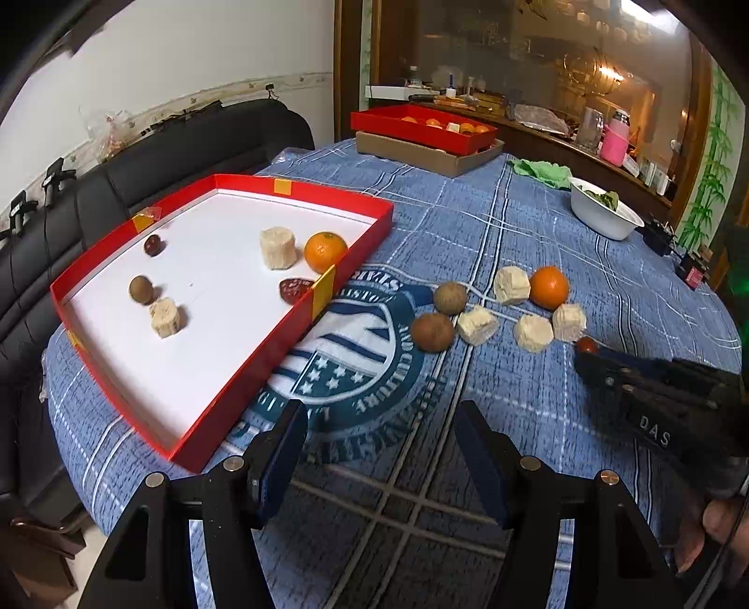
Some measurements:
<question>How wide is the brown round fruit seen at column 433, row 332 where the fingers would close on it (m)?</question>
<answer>In reality, the brown round fruit seen at column 433, row 332 is 0.026m wide.</answer>
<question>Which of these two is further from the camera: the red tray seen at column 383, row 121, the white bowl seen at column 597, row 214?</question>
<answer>Between the white bowl seen at column 597, row 214 and the red tray seen at column 383, row 121, the one that lies farther from the camera is the red tray.</answer>
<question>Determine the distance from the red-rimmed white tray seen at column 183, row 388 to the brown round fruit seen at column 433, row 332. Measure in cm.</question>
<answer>The straight-line distance between the red-rimmed white tray seen at column 183, row 388 and the brown round fruit seen at column 433, row 332 is 15.0cm.</answer>
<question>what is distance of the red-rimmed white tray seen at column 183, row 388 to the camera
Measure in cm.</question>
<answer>The estimated depth of the red-rimmed white tray seen at column 183, row 388 from the camera is 13.9cm.</answer>
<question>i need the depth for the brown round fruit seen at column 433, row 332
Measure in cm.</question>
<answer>The brown round fruit seen at column 433, row 332 lies at roughly 16.1cm from the camera.</answer>
